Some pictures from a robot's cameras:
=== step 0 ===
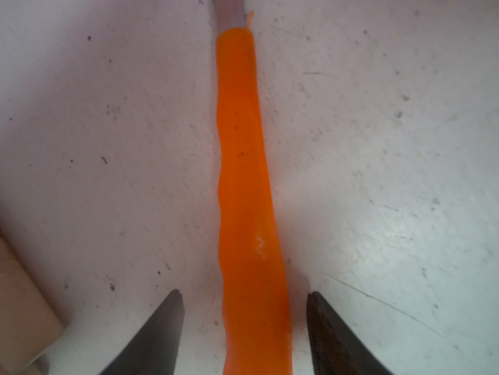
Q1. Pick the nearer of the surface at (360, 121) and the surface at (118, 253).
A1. The surface at (360, 121)

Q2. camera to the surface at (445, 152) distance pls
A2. 83 mm

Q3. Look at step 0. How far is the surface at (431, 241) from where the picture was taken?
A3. 88 mm

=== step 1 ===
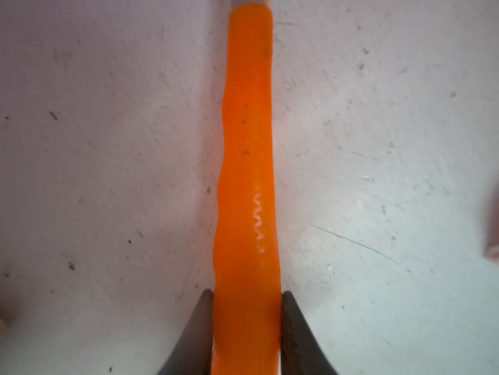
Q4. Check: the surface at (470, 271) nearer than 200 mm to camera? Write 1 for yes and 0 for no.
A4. 1

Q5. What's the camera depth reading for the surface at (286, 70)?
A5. 90 mm

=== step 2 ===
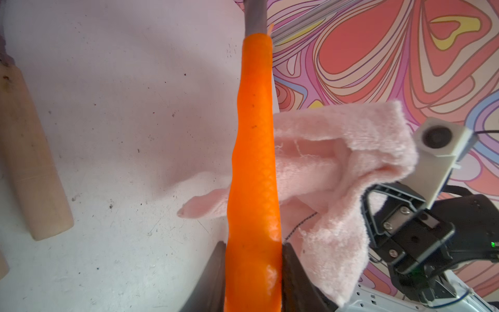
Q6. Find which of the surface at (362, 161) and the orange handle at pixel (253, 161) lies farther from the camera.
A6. The surface at (362, 161)

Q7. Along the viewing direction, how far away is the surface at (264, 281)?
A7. 67 mm

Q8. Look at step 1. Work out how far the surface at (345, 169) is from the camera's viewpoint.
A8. 97 mm

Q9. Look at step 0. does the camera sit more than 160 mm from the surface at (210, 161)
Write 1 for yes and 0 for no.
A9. 0

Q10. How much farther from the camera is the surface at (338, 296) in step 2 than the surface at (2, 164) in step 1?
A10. 53 mm

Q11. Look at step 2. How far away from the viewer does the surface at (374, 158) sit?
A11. 128 mm

